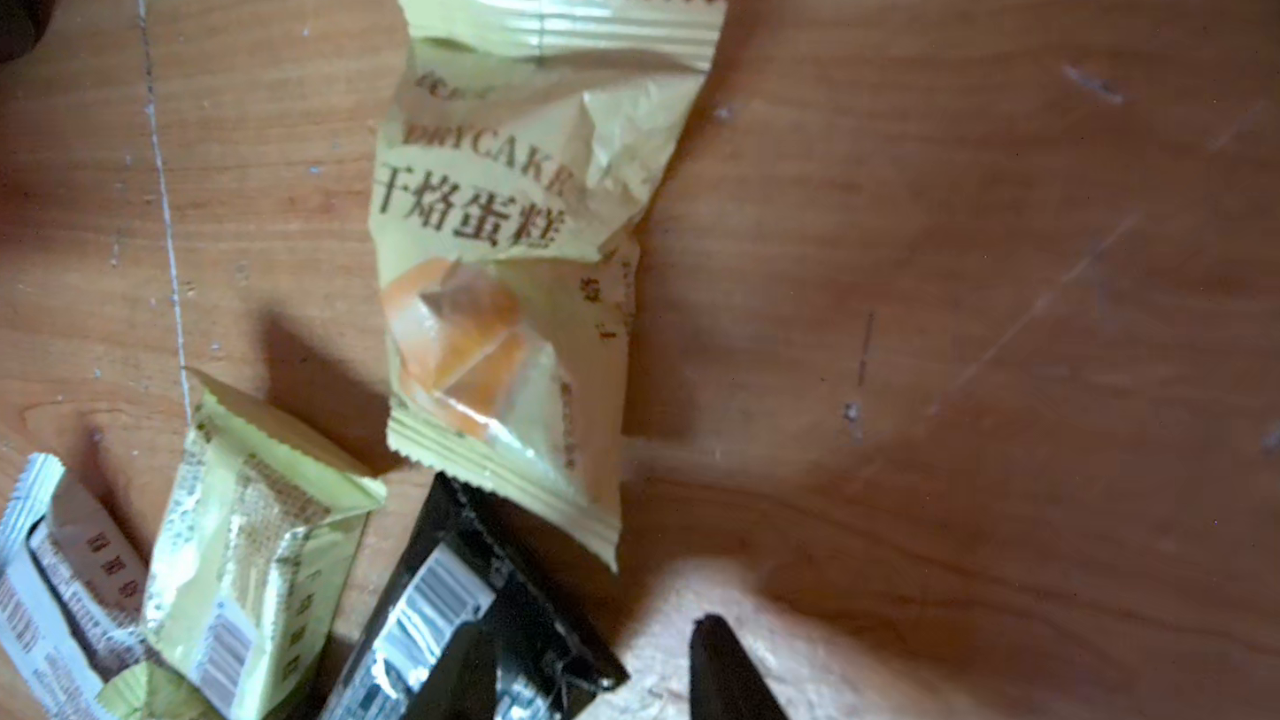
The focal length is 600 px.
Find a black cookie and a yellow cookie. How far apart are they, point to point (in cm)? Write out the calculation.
Black cookie: at (421, 607), depth ≈ 11.8 cm
Yellow cookie: at (512, 256), depth ≈ 8.8 cm
Offset across the image ≈ 6.6 cm
Depth offset = 11.8 - 8.8 = 3.0 cm
Straight-line distance = √(offset across the image² + depth offset²) = √(6.6² + 3.0²) = 7.2 cm
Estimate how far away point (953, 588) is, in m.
0.093
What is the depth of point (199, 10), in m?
0.152
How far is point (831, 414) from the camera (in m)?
0.098
